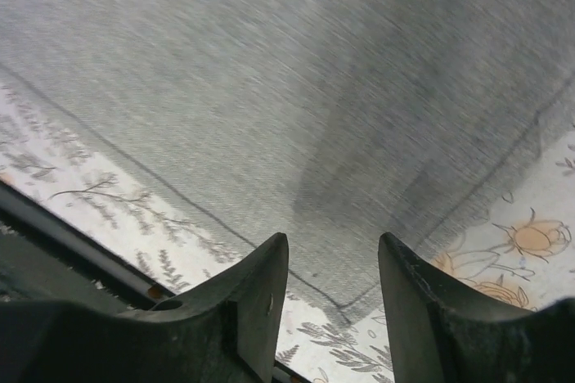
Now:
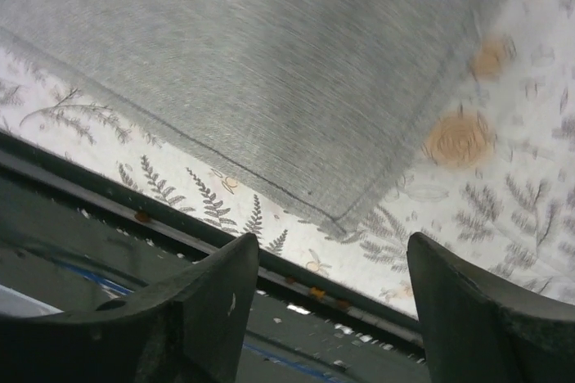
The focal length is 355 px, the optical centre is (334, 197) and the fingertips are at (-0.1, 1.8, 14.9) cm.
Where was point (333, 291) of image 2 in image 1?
out of view
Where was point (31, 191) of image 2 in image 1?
[53, 256]
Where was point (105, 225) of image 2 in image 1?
[117, 300]
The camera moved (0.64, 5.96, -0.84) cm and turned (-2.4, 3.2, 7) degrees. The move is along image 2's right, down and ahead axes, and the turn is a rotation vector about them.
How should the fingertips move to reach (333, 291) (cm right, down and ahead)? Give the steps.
Match in image 1: out of view, so can't triangulate
Depth ≈ 23.5 cm
Right of the camera = (x - centre x) * depth / focal length = (333 - 334) * 23.5 / 355 = -0.1 cm
Down from the camera = (y - centre y) * depth / focal length = (291 - 197) * 23.5 / 355 = 6.2 cm
From the fingertips = (right, down, depth) - fingertips = (-0.1, 6.2, 23.5) - (-0.1, 1.8, 14.9) = (0.0, 4.4, 8.6) cm
Is that point where the fingertips would close? no
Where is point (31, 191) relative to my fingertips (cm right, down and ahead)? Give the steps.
Match in image 1: (53, 256)
Lens distortion: small
With the camera's turn undone = (53, 256) rotated by (2.4, -3.2, -7) degrees = (31, 279)
Disparity in y = 279 - 191 = 88 px
Pixels from centre = 279 - 197 = 82 px
Depth = (focal length * move down - pixels from centre * move ahead) / disparity = (355 * 5.96 - 82 * (-0.84)) / 88 = (2115.8 - (-68.88)) / 88 = 2184.68 / 88 = 24.8 cm
Right of the camera ≈ -21.5 cm
Down from the camera ≈ -0.4 cm
From the fingertips = (right, down, depth) - fingertips = (-21.5, -0.4, 24.8) - (-0.1, 1.8, 14.9) = (-21.4, -2.2, 9.9) cm
Is that point where the fingertips would close? no
